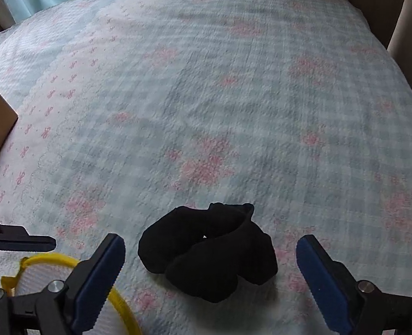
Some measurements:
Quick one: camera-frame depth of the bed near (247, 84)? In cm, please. 20.7 cm
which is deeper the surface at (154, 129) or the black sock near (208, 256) The surface at (154, 129)
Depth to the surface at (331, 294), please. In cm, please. 7.0 cm
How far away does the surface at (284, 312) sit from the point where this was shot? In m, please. 0.112 m
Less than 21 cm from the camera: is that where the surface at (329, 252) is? Yes
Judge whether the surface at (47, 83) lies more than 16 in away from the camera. No
